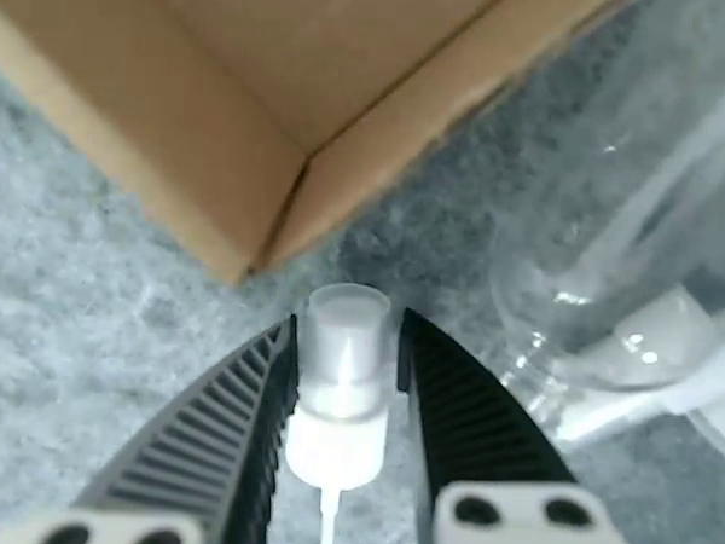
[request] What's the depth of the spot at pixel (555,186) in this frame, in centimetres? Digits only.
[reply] 11.7
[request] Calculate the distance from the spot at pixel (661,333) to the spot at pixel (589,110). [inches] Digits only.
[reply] 2.1
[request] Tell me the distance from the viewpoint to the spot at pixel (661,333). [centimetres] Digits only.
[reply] 12.5
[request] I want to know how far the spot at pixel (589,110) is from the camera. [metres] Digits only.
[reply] 0.109
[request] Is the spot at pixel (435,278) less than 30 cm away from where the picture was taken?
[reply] Yes
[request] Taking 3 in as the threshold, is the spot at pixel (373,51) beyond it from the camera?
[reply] Yes
